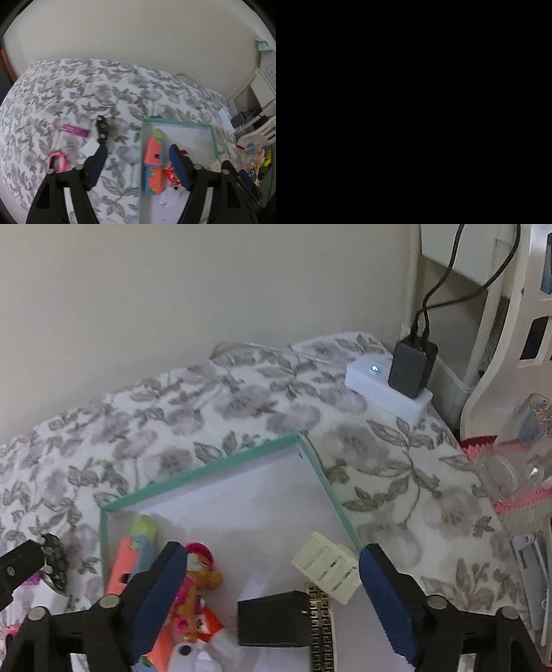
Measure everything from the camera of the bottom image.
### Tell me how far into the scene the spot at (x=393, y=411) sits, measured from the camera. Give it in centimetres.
about 32.5 centimetres

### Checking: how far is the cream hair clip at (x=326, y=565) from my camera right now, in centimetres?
about 17.6 centimetres

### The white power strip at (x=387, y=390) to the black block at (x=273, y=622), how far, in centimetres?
about 28.1 centimetres

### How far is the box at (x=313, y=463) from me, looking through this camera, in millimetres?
about 263 millimetres

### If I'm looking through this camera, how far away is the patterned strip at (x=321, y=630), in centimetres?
about 17.3 centimetres

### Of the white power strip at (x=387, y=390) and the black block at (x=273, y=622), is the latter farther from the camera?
no

